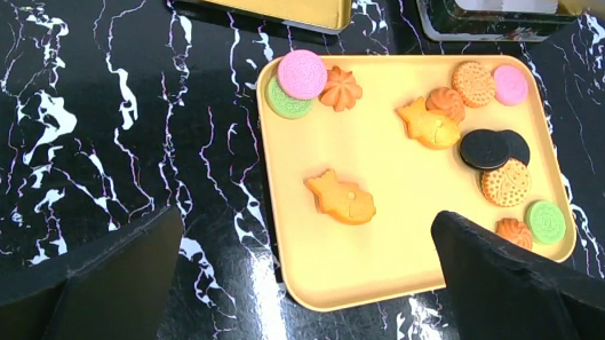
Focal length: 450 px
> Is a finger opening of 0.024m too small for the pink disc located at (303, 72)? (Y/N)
Y
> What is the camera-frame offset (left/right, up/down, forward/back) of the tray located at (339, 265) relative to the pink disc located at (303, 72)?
Right: 0.030m; down: 0.165m; back: 0.014m
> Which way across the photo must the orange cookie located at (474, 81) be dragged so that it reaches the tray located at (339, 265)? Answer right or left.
Left
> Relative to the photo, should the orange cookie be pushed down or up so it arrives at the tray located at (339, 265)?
Down
